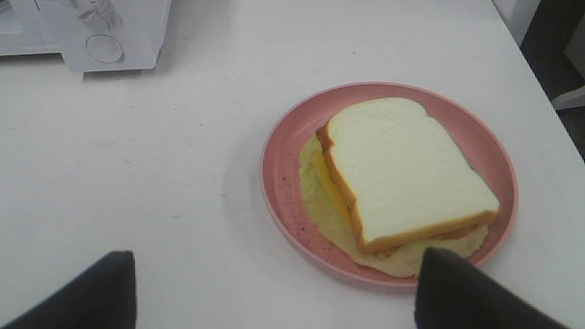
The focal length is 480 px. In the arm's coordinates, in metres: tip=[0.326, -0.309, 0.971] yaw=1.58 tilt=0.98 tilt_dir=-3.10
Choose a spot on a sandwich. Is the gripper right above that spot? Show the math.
Sandwich: at (402, 173)
Going straight down, the gripper lands: below the image
Error right in the image ≈ 0.094 m
Error up in the image ≈ 0.163 m
Image right, in the arm's axes = (cos(yaw), sin(yaw)) = (cos(1.58), sin(1.58)) = (-0.009, 1.000)
Image up, in the arm's axes = (-sin(yaw), cos(yaw)) = (-1.000, -0.009)
Move = error right × image right + error up × image up = 0.094 × (-0.009, 1.000) + 0.163 × (-1.000, -0.009) = (-0.164, 0.093) m
Target = tip + move = (0.326, -0.309) + (-0.164, 0.093) = (0.162, -0.216) m
Distance to move = √((-0.164)² + 0.093²) = 0.189 m
Lined up (within 0.02 m)? 0.189 ≥ 0.02, so no
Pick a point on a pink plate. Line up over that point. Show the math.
Pink plate: at (286, 188)
Going straight down, the gripper lands: below the image
Error right in the image ≈ 0.004 m
Error up in the image ≈ 0.181 m
Image right, in the arm's axes = (cos(yaw), sin(yaw)) = (cos(1.58), sin(1.58)) = (-0.009, 1.000)
Image up, in the arm's axes = (-sin(yaw), cos(yaw)) = (-1.000, -0.009)
Move = error right × image right + error up × image up = 0.004 × (-0.009, 1.000) + 0.181 × (-1.000, -0.009) = (-0.181, 0.002) m
Target = tip + move = (0.326, -0.309) + (-0.181, 0.002) = (0.145, -0.307) m
Distance to move = √((-0.181)² + 0.002²) = 0.181 m
Lined up before moving (within 0.02 m)? 0.181 ≥ 0.02, so no
